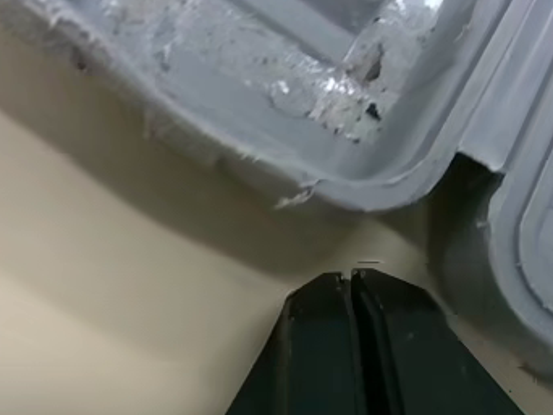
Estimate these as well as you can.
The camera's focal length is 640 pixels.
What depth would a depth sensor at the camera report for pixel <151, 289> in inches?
Approximately 4.0 inches
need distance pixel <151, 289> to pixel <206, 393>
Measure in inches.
Approximately 0.7 inches
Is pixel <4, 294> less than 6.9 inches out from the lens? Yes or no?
Yes
